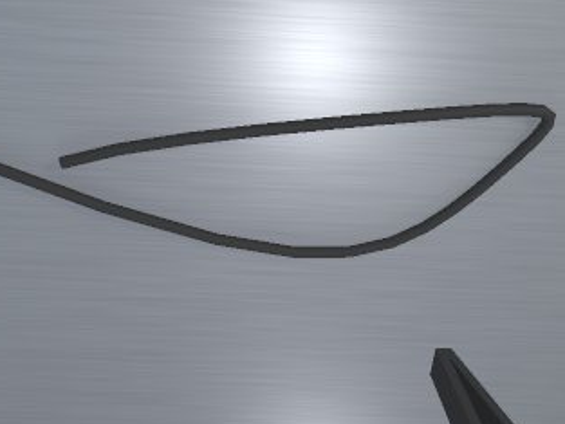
Give me the range from the camera to pixel (201, 336). I need it in m. Roughly is fine. Reply in plain English.
Answer:
Pixel (201, 336) lies at roughly 0.25 m from the camera.
Please compute the straight-line distance between pixel (195, 248) and pixel (354, 58). I need it in m. Roughly is fine. Reply in plain English.
Answer:
Straight-line distance, pixel (195, 248) to pixel (354, 58): 0.08 m.
i need the depth for pixel (511, 372)
I need it in m. Roughly is fine. Reply in plain English.
Answer:
The range from the camera to pixel (511, 372) is 0.28 m.
Report the point-to-point distance between pixel (444, 69) and pixel (201, 336). I need it in m. Roughly is fine. Reply in plain English.
Answer:
Pixel (444, 69) and pixel (201, 336) sit about 0.13 m from each other.
Please estimate how far pixel (114, 412) lies from pixel (150, 206). I need it in m. Roughly is fine. Reply in plain English.
Answer:
The segment joining pixel (114, 412) and pixel (150, 206) has a length of 0.10 m.
i need the depth for pixel (195, 248)
I need it in m. Roughly is fine. Reply in plain English.
Answer:
Judging by eye, pixel (195, 248) is 0.23 m from the camera.
